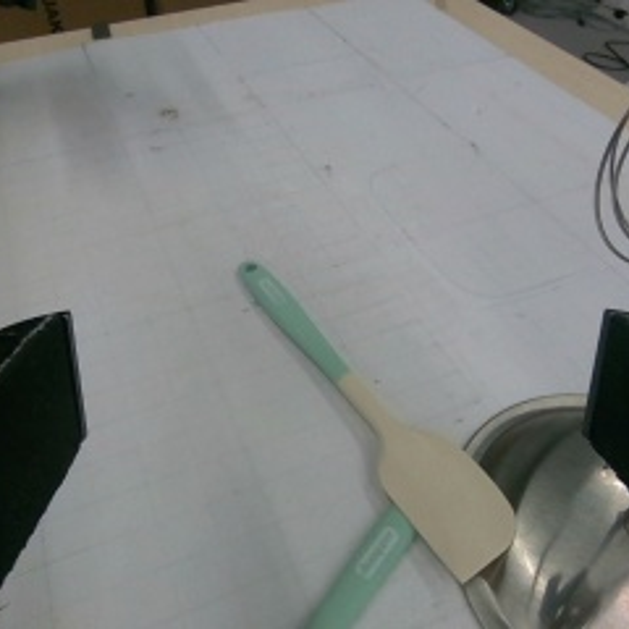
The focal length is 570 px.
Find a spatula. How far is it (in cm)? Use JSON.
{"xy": [441, 488], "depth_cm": 24.3}
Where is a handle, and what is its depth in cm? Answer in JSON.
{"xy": [273, 297], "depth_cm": 32.6}
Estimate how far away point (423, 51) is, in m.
0.56
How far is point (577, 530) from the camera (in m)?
0.24
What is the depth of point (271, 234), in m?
0.38
